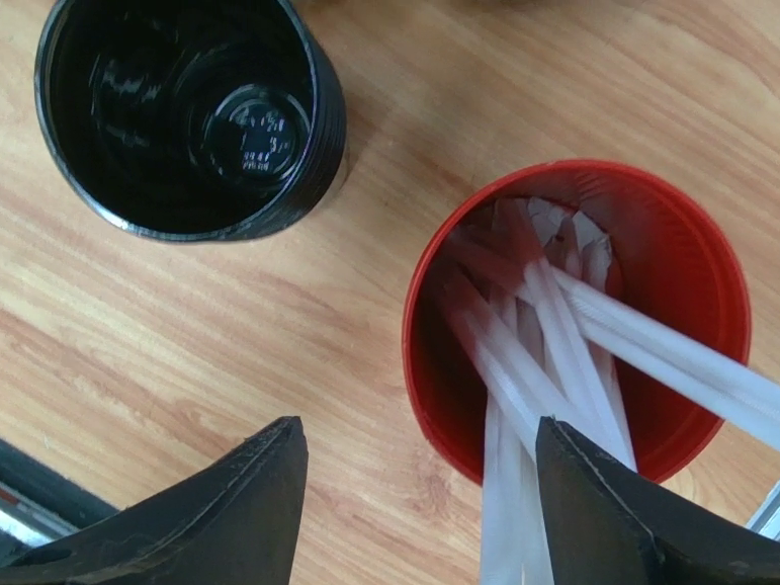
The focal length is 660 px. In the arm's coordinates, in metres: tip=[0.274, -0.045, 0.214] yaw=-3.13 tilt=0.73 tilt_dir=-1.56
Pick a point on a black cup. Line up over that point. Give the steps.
Black cup: at (190, 102)
Where the gripper would land: (422, 384)
Offset right in the picture ~ -0.097 m
Offset up in the picture ~ 0.105 m
Picture right, in the arm's axes = (cos(yaw), sin(yaw)) = (cos(-3.13), sin(-3.13)) = (-1.000, -0.012)
Picture up, in the arm's axes = (-sin(yaw), cos(yaw)) = (0.012, -1.000)
Move = offset right * picture right + offset up * picture up = -0.097 * (-1.000, -0.012) + 0.105 * (0.012, -1.000) = (0.098, -0.104) m
New position = tip + move = (0.274, -0.045) + (0.098, -0.104) = (0.372, -0.149) m
Length of the move = sqrt(0.098**2 + (-0.104)**2) = 0.143 m
Lined up before moving (within 0.02 m)? 0.143 >= 0.02, so no
